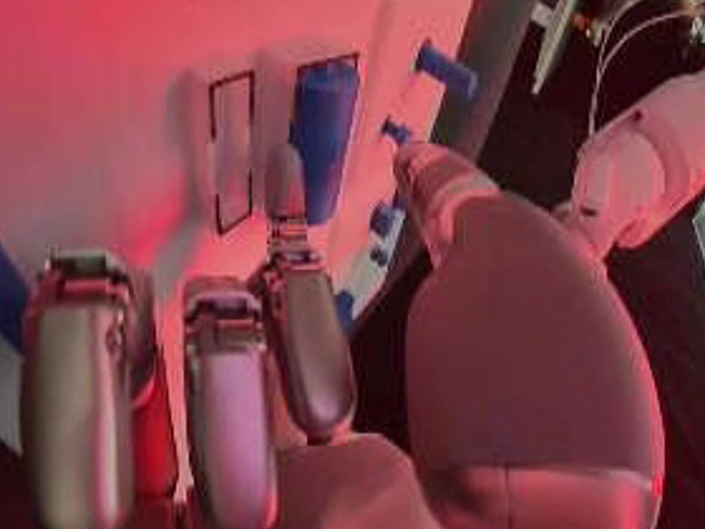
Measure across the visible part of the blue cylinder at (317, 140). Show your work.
Actual size ≈ 2.6 cm
Opposite edges: (290, 136), (349, 145)
Apparent size = √((349 − 290)² + (145 − 136)²) = 60 px
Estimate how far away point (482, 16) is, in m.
0.326
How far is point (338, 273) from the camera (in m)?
0.311
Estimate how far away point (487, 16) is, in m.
0.338
